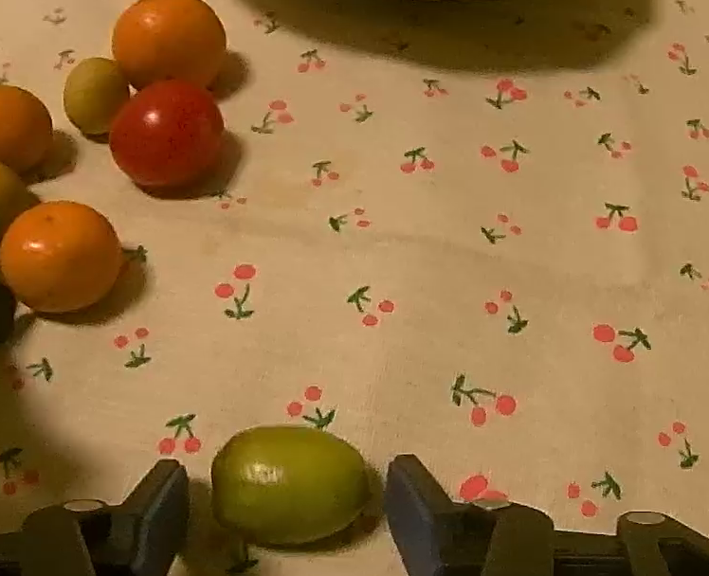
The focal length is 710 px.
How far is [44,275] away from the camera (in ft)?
0.589

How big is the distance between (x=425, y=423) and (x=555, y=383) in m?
0.038

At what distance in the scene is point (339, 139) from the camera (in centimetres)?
23.7

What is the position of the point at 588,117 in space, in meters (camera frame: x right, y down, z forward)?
(0.086, -0.063, 0.246)

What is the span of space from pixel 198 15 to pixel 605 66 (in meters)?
0.159

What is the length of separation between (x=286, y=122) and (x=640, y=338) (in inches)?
5.41

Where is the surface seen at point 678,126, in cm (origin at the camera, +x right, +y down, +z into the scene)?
(12.4, -6.1, 24.5)

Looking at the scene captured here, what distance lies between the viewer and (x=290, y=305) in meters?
0.196

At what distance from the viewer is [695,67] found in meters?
0.269

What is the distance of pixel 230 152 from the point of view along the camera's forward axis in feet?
0.766

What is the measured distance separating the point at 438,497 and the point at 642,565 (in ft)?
0.128

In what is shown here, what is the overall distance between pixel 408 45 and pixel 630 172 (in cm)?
9.9

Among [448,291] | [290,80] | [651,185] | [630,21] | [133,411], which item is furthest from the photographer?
[630,21]

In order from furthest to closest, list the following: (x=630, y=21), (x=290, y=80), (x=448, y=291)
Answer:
(x=630, y=21) > (x=290, y=80) > (x=448, y=291)

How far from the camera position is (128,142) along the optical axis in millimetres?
210

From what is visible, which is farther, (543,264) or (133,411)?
(543,264)

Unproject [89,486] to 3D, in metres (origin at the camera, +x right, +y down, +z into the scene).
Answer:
(-0.065, 0.049, 0.163)

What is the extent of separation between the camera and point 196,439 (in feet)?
0.564

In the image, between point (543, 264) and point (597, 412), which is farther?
point (543, 264)

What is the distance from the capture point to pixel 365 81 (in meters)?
0.253

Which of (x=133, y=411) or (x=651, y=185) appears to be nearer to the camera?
(x=133, y=411)

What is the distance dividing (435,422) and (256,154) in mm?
110

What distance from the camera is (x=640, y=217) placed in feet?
0.713
